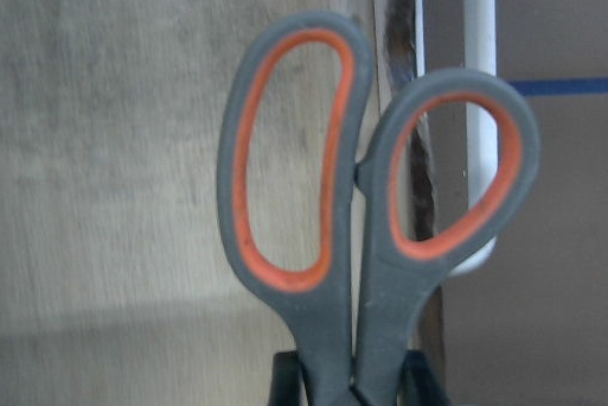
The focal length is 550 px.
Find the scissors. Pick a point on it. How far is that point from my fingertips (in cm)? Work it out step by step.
Where the fingertips would meet: pixel (350, 384), depth ≈ 16.0 cm
Scissors: pixel (350, 388), depth ≈ 14.8 cm
Forward = object depth - fingertip depth = 14.8 - 16.0 = -1.2 cm
Right of the fingertips ≈ -0.1 cm
Down from the fingertips ≈ -0.3 cm
Straight-line distance = sqrt(forward^2 + right^2 + down^2) = sqrt((-1.2)^2 + (-0.1)^2 + (-0.3)^2) = 1.2 cm
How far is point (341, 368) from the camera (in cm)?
14.5
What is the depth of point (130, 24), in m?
0.222
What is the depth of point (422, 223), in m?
0.185
